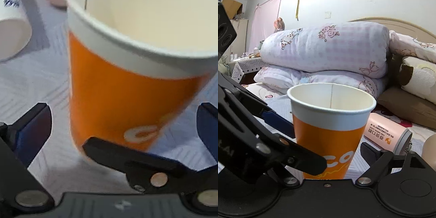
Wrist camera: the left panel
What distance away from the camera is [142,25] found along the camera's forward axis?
166 mm

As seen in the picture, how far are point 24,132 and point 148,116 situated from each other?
59mm

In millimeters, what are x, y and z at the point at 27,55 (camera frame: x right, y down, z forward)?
(-73, -46, 268)

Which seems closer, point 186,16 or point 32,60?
point 186,16

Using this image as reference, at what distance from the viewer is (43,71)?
26.2cm

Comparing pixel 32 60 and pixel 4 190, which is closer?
pixel 4 190

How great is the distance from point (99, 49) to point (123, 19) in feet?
0.180

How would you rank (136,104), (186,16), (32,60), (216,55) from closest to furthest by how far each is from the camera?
(216,55) < (136,104) < (186,16) < (32,60)

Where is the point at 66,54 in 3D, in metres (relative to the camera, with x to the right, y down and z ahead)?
(-0.039, -0.050, 0.279)

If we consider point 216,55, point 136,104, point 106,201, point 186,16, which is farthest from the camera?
point 186,16

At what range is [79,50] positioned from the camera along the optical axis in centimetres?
12.9

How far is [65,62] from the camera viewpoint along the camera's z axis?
0.895 ft

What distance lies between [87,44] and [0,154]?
0.058 metres

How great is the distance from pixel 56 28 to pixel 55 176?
15.2 cm

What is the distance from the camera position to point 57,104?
0.247 metres

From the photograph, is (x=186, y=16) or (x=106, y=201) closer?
(x=106, y=201)

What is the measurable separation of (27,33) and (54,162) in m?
0.109

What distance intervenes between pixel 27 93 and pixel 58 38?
70 millimetres

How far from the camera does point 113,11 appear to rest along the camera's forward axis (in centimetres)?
16.1

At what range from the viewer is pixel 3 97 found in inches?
9.46

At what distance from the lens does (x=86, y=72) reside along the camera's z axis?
136 mm

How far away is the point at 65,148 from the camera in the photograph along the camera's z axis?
0.749 ft

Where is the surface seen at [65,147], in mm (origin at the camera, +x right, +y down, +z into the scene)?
(-32, 29, 228)
